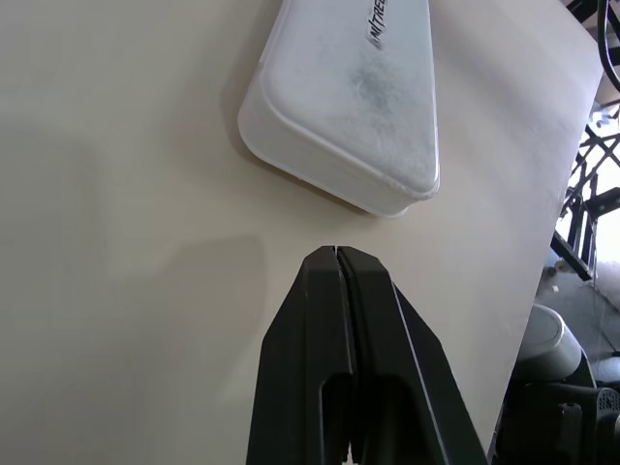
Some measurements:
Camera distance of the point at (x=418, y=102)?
About 15.1 cm
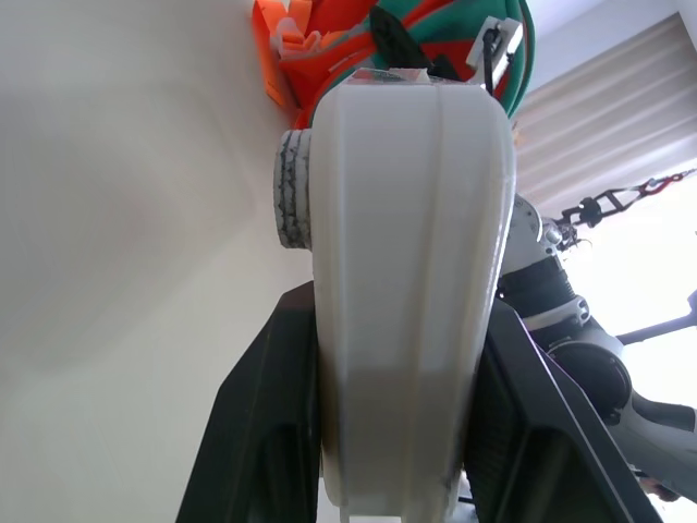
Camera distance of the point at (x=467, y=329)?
About 6.0 cm
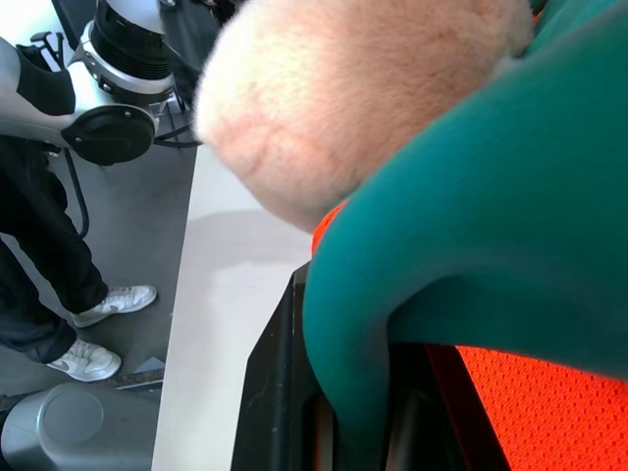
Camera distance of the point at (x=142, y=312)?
About 103.0 cm
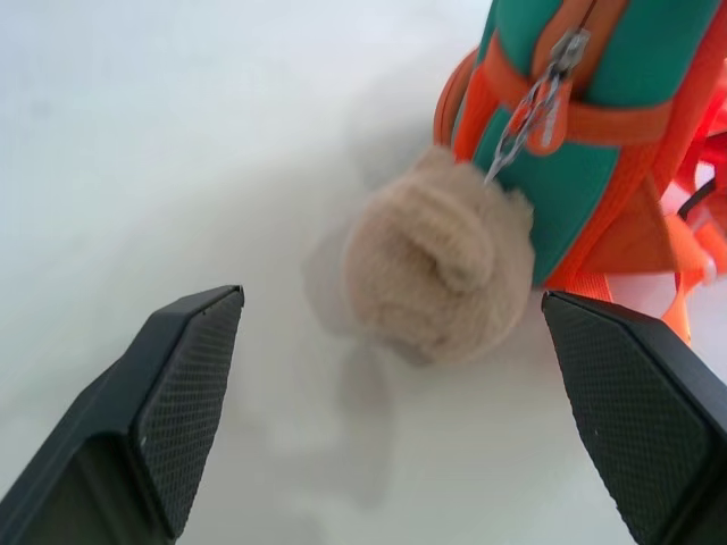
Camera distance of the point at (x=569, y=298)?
About 9.4 cm
